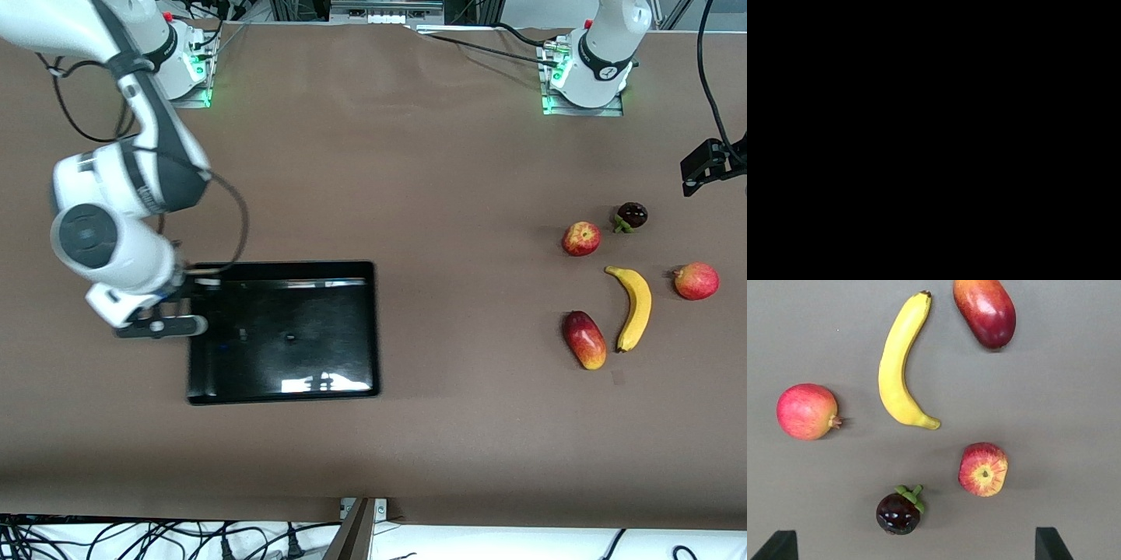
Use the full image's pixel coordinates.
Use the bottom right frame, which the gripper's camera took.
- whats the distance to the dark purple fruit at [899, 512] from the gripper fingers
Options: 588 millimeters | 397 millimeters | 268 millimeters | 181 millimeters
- 397 millimeters
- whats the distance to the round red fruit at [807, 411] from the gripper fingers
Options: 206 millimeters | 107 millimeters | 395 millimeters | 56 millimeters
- 395 millimeters
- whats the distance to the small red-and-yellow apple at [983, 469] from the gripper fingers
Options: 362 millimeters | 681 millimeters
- 362 millimeters
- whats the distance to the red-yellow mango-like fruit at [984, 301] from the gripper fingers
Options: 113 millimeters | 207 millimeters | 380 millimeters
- 380 millimeters
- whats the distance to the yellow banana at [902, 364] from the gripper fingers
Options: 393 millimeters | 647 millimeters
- 393 millimeters
